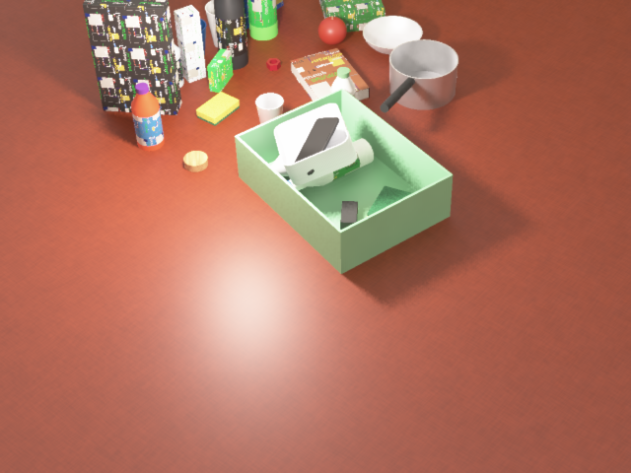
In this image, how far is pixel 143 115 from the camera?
8.638 feet

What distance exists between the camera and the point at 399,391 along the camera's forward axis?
2.15 meters

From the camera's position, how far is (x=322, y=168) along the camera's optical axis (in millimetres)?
2458

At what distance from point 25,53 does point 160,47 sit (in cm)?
54.3

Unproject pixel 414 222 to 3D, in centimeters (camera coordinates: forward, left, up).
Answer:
(243.8, -21.4, 3.1)

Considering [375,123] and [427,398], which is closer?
[427,398]

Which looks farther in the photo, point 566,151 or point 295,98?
point 295,98

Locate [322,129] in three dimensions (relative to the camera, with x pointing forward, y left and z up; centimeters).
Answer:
(251.4, -1.6, 23.8)

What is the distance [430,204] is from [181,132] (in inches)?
26.80

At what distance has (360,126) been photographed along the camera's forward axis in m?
2.66

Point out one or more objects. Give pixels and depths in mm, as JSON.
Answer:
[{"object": "bin", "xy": [321, 161], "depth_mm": 2447}, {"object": "box", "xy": [133, 52], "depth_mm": 2691}]

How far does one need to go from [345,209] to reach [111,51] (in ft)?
2.30

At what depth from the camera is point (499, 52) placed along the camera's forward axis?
116.65 inches

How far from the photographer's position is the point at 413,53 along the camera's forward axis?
2.87 metres

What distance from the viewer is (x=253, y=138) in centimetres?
257.6

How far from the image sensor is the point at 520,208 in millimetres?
2518

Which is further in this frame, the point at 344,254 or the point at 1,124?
the point at 1,124

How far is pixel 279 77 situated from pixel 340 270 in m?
0.73
